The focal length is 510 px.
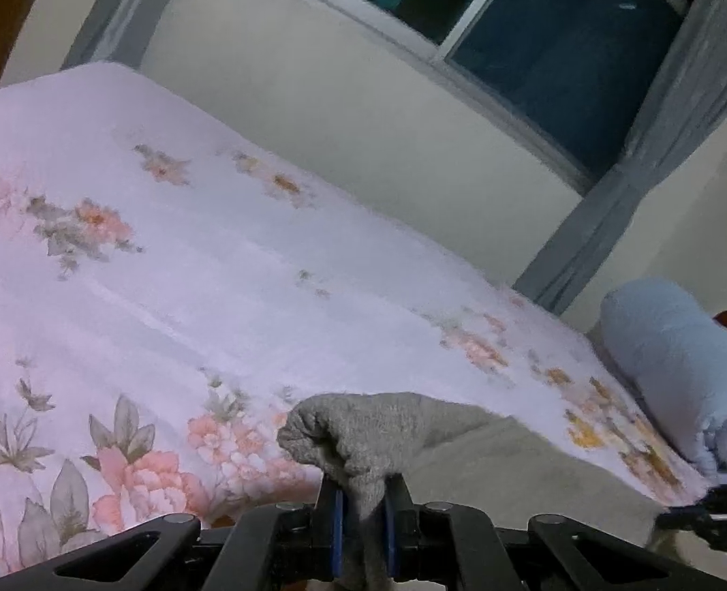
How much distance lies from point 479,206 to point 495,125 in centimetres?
29.4

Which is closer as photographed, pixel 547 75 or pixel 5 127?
pixel 5 127

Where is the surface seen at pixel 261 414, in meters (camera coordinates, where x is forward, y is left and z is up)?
(0.317, 0.065, -0.076)

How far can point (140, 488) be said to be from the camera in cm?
21.4

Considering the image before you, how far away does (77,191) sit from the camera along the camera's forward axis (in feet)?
1.35

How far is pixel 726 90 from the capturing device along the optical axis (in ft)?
5.06

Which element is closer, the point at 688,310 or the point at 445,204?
the point at 688,310

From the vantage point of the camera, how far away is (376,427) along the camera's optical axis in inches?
6.10

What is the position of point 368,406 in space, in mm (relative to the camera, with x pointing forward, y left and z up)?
(159, -2, -35)

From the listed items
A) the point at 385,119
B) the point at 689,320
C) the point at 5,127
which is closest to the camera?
the point at 5,127

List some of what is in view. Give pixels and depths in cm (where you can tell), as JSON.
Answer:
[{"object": "grey pants", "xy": [364, 442]}, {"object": "floral bedspread", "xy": [91, 298], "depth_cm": 30.6}]

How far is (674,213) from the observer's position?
1.87 metres

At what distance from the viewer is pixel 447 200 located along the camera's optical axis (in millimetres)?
1684

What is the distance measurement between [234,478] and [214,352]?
109mm

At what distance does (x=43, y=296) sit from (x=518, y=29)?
1.72 m

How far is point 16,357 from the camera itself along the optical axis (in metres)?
0.23

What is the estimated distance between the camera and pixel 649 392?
1.12 meters

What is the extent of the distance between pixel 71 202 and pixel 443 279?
67.3 centimetres
